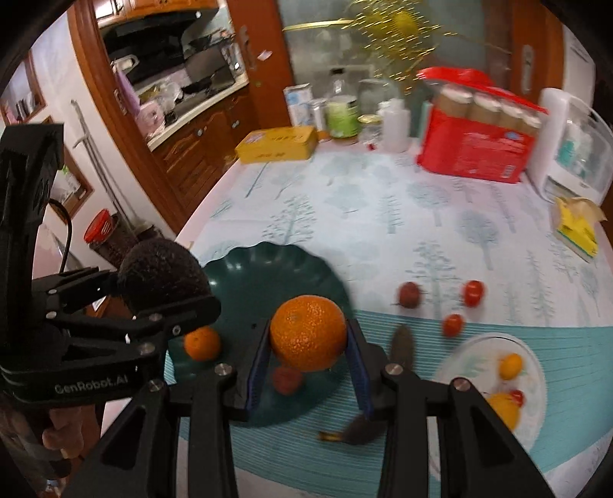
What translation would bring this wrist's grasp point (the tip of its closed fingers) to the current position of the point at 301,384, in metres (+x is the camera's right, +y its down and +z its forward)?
(-0.008, 0.089, 0.092)

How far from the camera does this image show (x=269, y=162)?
1.670 feet

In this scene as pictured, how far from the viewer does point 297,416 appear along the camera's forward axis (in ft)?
0.629

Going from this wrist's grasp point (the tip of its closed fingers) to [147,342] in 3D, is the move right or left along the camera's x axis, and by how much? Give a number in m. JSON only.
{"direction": "left", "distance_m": 0.071}

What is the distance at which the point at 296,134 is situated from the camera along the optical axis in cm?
48.3

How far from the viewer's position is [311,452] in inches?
7.31

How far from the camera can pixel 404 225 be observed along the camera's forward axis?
1.109ft

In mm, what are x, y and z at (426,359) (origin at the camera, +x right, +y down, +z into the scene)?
(134, 108, 223)

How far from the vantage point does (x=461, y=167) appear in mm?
370

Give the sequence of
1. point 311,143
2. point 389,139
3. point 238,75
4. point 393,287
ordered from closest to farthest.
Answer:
point 393,287 < point 389,139 < point 311,143 < point 238,75

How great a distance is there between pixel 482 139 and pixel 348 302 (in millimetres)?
395

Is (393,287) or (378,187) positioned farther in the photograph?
(378,187)

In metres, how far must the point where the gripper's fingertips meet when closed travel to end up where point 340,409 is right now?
0.145

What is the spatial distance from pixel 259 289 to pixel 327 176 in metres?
0.267

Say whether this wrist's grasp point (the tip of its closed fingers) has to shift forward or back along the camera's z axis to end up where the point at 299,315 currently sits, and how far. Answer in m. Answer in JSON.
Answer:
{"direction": "back", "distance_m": 0.026}

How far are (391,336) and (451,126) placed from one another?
36.0 centimetres

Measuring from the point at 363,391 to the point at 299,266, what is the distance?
235mm

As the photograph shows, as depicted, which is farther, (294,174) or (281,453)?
(294,174)

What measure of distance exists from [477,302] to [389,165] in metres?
0.330

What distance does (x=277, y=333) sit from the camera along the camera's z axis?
4.08 inches

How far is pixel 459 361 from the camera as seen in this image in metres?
0.212

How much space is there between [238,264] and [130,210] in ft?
4.180

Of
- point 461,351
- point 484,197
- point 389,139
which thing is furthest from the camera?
point 389,139

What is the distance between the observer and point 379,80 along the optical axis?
357 millimetres

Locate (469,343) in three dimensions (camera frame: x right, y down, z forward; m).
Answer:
(0.194, 0.096, 0.221)

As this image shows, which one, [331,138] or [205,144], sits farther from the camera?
[205,144]

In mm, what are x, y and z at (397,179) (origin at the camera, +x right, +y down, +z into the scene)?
(173, -162, 407)
